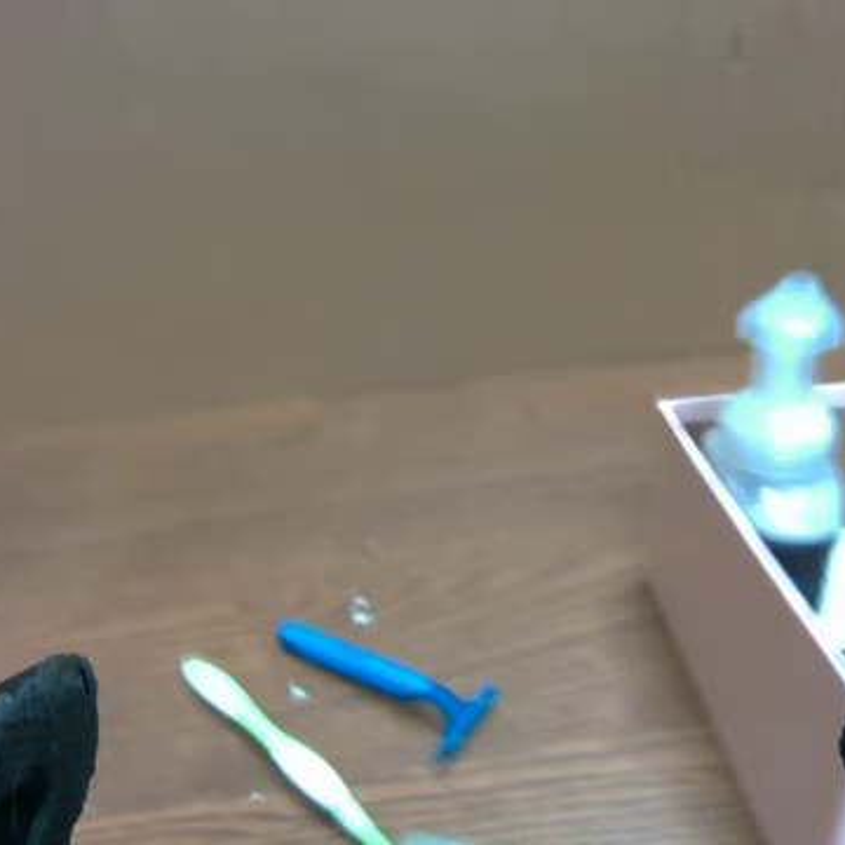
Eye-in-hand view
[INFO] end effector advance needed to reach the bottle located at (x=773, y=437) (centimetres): 18
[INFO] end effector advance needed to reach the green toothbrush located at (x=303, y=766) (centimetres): 14
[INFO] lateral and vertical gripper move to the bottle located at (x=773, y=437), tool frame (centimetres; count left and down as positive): [-11, 5]
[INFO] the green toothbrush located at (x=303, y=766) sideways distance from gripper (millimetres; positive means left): 68
